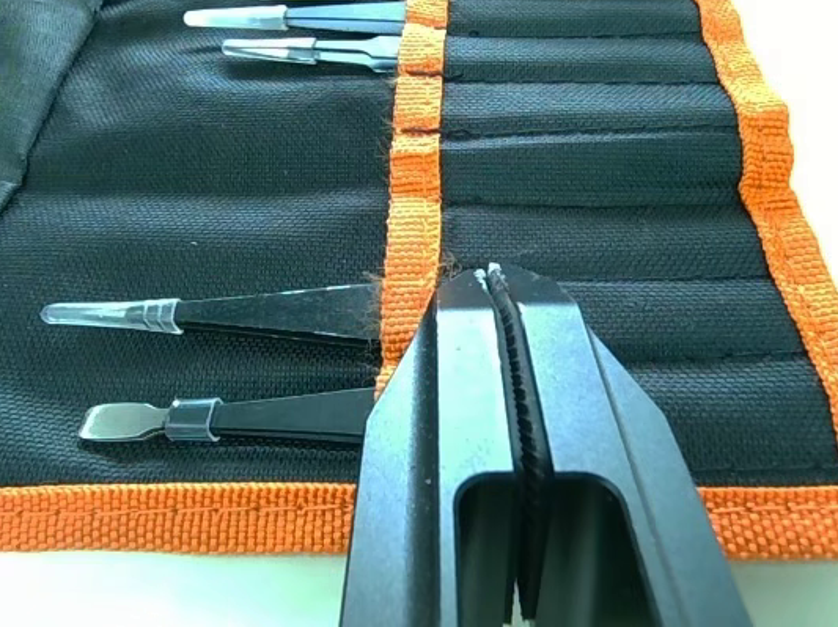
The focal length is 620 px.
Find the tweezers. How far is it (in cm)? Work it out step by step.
Position in the image: (382, 18)
Endpoints: (184, 18), (404, 18)
Size in pixels = 404 - 184 = 220 px
Real size: about 5.5 cm
Distance from the camera = focal length * real size / size in pixels = 620 * 5.5 / 220 = 15.5 cm
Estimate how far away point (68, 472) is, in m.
0.096
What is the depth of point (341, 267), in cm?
11.5
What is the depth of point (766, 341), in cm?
10.1
